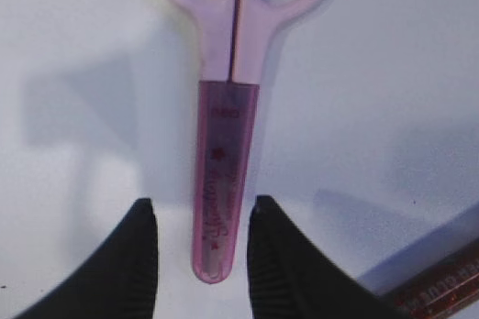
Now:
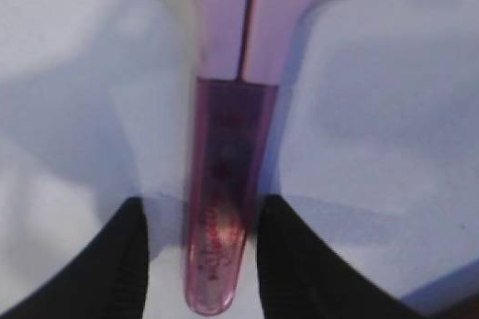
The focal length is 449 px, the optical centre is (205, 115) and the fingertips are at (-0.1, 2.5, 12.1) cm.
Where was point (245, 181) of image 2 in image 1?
[237, 162]
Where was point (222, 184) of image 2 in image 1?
[220, 164]
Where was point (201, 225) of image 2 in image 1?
[204, 200]
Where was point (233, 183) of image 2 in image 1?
[228, 163]
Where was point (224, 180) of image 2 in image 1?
[221, 160]
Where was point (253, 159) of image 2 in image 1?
[243, 144]
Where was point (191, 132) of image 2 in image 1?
[194, 126]
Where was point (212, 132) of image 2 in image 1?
[211, 122]
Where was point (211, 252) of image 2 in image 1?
[212, 224]
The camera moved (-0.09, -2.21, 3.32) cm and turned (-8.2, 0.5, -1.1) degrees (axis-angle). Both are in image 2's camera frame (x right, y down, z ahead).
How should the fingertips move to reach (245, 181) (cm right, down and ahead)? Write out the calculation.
Match in image 1: (237, 162)
Lens distortion: small
With the camera's turn undone = (237, 162) rotated by (8.2, -0.5, 1.1) degrees = (233, 98)
Shift in y = 98 - 181 = -83 px
Pixels from centre = 98 - 115 = -17 px
Depth = (focal length * move down - pixels from centre * move ahead) / shift = (449 * (-2.21) - (-17) * 3.32) / (-83) = (-992.29 - (-56.44)) / (-83) = -935.85 / (-83) = 11.3 cm
Right of the camera = (x - centre x) * depth / focal length = (245 - 205) * 11.3 / 449 = 1.0 cm
Down from the camera = (y - centre y) * depth / focal length = (181 - 115) * 11.3 / 449 = 1.7 cm
Offset = (right, down, depth) - fingertips = (1.0, 1.7, 11.3) - (-0.1, 2.5, 12.1) = (1.1, -0.8, -0.8) cm
If I closed now, would that point be between the fingertips? maybe
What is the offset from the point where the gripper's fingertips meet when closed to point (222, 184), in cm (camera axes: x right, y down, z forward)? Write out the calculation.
Match in image 1: (220, 164)
Lens distortion: small
With the camera's turn undone = (220, 164) rotated by (8.2, -0.5, 1.1) degrees = (216, 100)
Shift in y = 100 - 184 = -84 px
Pixels from centre = 100 - 115 = -15 px
Depth = (focal length * move down - pixels from centre * move ahead) / shift = (449 * (-2.21) - (-15) * 3.32) / (-84) = (-992.29 - (-49.8)) / (-84) = -942.49 / (-84) = 11.2 cm
Right of the camera = (x - centre x) * depth / focal length = (222 - 205) * 11.2 / 449 = 0.4 cm
Down from the camera = (y - centre y) * depth / focal length = (184 - 115) * 11.2 / 449 = 1.7 cm
Offset = (right, down, depth) - fingertips = (0.4, 1.7, 11.2) - (-0.1, 2.5, 12.1) = (0.5, -0.8, -0.9) cm
If I closed now, would that point be between the fingertips? maybe
